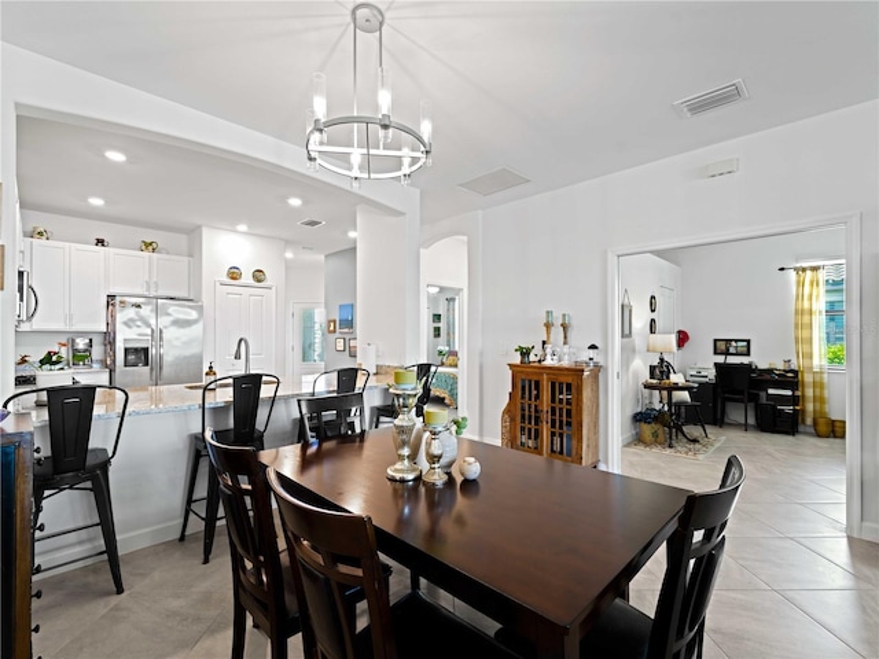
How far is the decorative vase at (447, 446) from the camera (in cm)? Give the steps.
Edge pixels: (448, 426), (449, 470)
Actual span ≈ 16.6 cm
Span in the image = √((449 - 448)² + (470 - 426)²) = 44 px
Focal length ≈ 430 px
Distance from the camera = focal length × actual span / span in the image = 430 × 16.6 / 44 = 162.2 cm
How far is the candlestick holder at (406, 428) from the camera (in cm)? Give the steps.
Edge pixels: (404, 386), (403, 482)
Actual span ≈ 37.7 cm
Span in the image = √((404 - 403)² + (482 - 386)²) = 96 px
Distance from the camera = focal length × actual span / span in the image = 430 × 37.7 / 96 = 168.9 cm
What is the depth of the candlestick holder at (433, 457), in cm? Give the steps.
Edge pixels: (435, 427), (435, 486)
Actual span ≈ 21.8 cm
Span in the image = 486 - 427 = 59 px
Distance from the camera = focal length × actual span / span in the image = 430 × 21.8 / 59 = 158.9 cm
